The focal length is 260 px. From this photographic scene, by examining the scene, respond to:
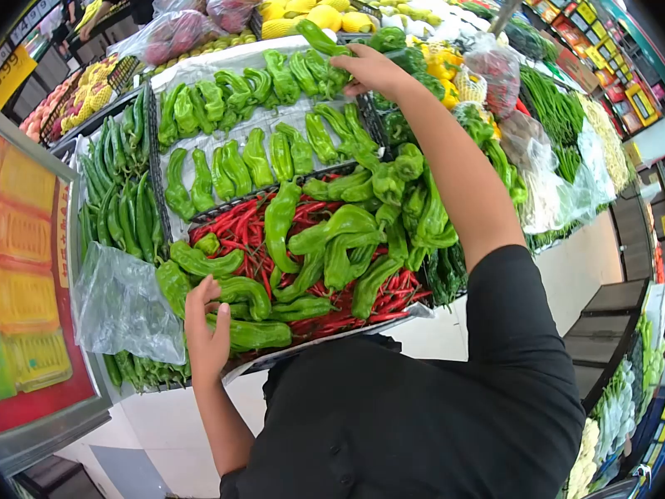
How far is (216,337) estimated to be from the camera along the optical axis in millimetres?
328

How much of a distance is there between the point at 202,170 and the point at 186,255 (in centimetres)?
20.7

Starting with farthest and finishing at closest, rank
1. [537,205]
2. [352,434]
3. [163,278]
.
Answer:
[537,205]
[163,278]
[352,434]

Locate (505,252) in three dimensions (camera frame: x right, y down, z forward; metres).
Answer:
(0.173, 0.002, 0.215)

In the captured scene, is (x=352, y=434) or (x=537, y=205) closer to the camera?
(x=352, y=434)

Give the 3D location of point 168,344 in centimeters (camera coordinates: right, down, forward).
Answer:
(-32.1, 18.4, 40.1)

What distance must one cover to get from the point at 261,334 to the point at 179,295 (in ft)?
0.560

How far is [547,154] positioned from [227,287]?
0.791 m

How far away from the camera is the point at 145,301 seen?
1.342ft

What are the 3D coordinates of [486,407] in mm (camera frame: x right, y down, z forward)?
(128, 130, 154)

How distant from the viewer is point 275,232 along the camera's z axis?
414 mm

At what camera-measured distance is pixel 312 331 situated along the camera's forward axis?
491 millimetres

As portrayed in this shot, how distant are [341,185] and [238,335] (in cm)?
32.7

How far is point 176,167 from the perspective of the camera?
1.646 ft

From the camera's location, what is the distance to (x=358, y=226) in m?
0.428

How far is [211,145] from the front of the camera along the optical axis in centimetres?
53.9

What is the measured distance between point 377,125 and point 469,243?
0.388m

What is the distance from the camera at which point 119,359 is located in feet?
1.249

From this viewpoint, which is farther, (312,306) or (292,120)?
(292,120)

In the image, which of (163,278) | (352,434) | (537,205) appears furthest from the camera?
(537,205)

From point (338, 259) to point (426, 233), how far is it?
0.151 m

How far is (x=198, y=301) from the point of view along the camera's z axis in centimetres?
32.1
